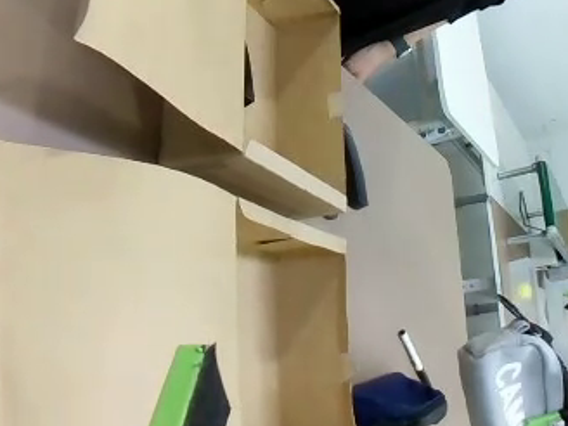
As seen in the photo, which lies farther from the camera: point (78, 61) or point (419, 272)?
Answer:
point (419, 272)
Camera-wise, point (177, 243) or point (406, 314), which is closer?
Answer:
point (177, 243)
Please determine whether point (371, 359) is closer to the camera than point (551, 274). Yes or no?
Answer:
yes
